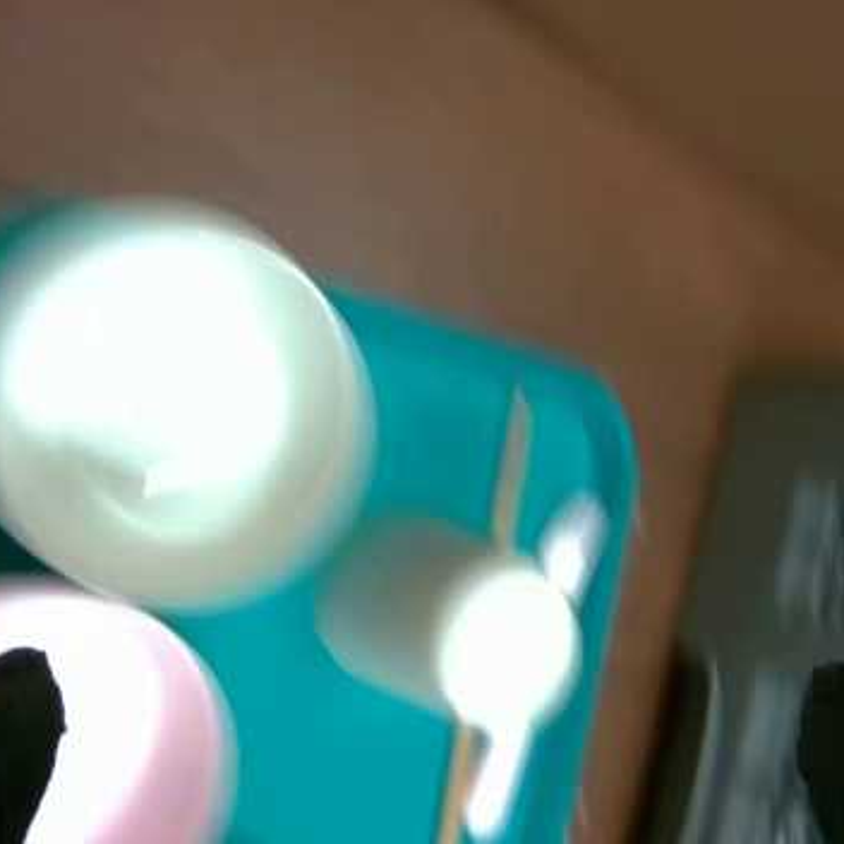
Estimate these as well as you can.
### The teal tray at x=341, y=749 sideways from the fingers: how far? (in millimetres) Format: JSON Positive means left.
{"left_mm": 37}

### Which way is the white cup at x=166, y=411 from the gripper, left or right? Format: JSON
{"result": "left"}

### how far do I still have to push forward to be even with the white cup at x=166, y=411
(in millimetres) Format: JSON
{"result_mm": 174}

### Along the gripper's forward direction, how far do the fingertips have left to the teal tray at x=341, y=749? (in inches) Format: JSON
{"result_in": 6.1}

